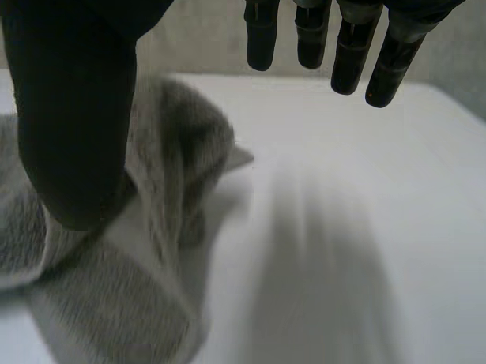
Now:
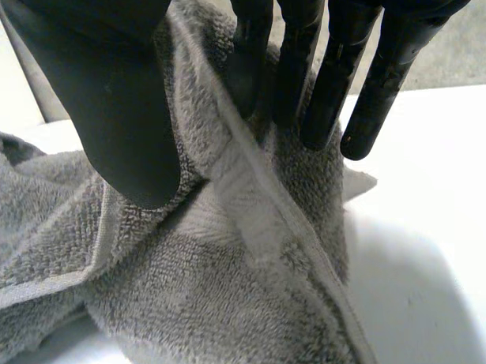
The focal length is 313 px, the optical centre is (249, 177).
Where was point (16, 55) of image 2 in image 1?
out of view
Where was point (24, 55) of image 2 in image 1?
out of view
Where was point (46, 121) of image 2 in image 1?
out of view
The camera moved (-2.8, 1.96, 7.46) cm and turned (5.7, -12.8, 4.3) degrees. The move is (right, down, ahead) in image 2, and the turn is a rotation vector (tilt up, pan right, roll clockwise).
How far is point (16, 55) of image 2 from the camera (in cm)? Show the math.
Match in image 1: out of view, so can't triangulate
Estimated depth ~ 82.3 cm
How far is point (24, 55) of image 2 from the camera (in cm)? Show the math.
Match in image 1: out of view, so can't triangulate
Estimated depth ~ 83.2 cm
